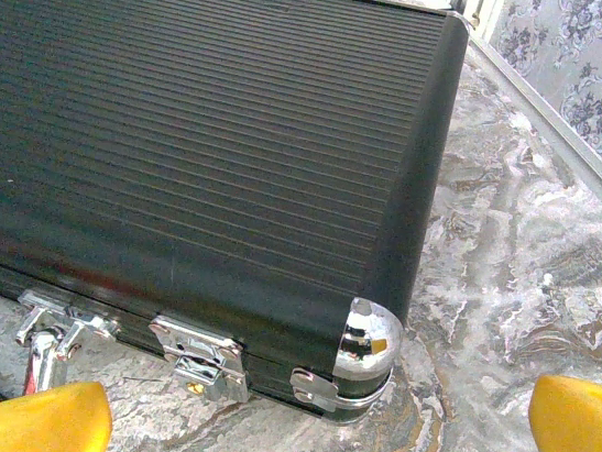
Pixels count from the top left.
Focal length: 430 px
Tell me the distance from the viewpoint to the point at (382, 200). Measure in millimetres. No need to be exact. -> 131mm.
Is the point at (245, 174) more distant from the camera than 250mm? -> No.
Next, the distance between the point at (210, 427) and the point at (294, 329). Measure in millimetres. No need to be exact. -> 67mm.
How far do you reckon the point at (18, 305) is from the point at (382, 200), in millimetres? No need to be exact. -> 151mm.
